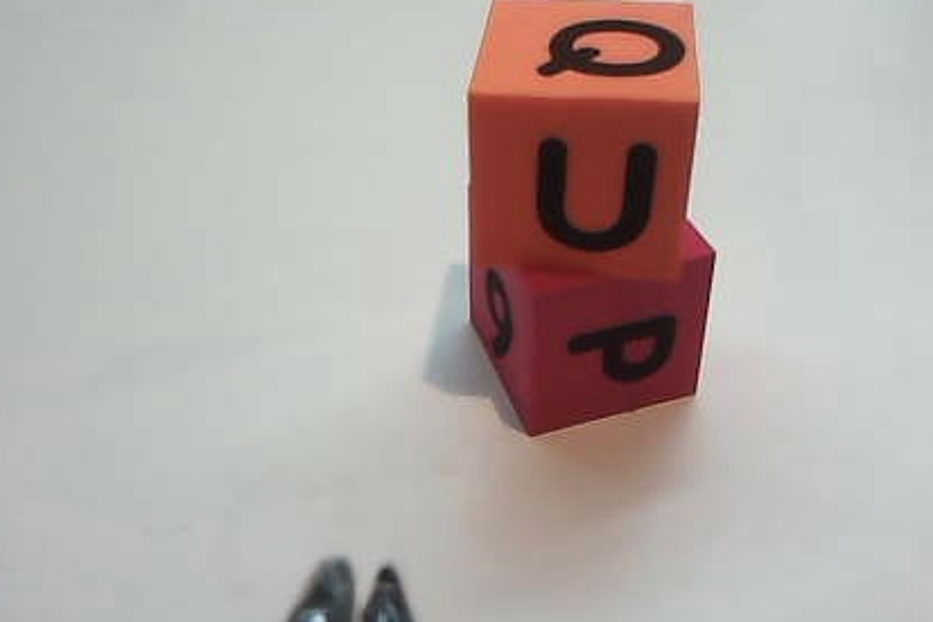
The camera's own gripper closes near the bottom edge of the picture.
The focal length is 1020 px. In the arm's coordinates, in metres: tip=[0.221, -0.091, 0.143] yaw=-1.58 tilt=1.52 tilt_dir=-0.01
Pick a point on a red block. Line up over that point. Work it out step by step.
Red block: pixel (597, 326)
Spot straight below the gripper: below the image
Gap right in the image: about 0.039 m
Gap up in the image: about 0.146 m
Image right, in the arm's axes = (cos(yaw), sin(yaw)) = (cos(-1.58), sin(-1.58)) = (-0.009, -1.000)
Image up, in the arm's axes = (-sin(yaw), cos(yaw)) = (1.000, -0.009)
Move = gap right * image right + gap up * image up = 0.039 * (-0.009, -1.000) + 0.146 * (1.000, -0.009) = (0.146, -0.040) m
Goal = tip + move = (0.221, -0.091) + (0.146, -0.040) = (0.367, -0.131) m
Distance to move = sqrt(0.146^2 + (-0.040)^2) = 0.151 m
Lined up before the move (within 0.02 m)? 0.151 >= 0.02, so no
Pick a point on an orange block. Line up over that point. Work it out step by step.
Orange block: pixel (583, 136)
Spot straight below the gripper: below the image
Gap right in the image: about 0.035 m
Gap up in the image: about 0.145 m
Image right, in the arm's axes = (cos(yaw), sin(yaw)) = (cos(-1.58), sin(-1.58)) = (-0.009, -1.000)
Image up, in the arm's axes = (-sin(yaw), cos(yaw)) = (1.000, -0.009)
Move = gap right * image right + gap up * image up = 0.035 * (-0.009, -1.000) + 0.145 * (1.000, -0.009) = (0.145, -0.036) m
Goal = tip + move = (0.221, -0.091) + (0.145, -0.036) = (0.366, -0.127) m
Distance to move = sqrt(0.145^2 + (-0.036)^2) = 0.149 m
Lined up before the move (within 0.02 m)? 0.149 >= 0.02, so no
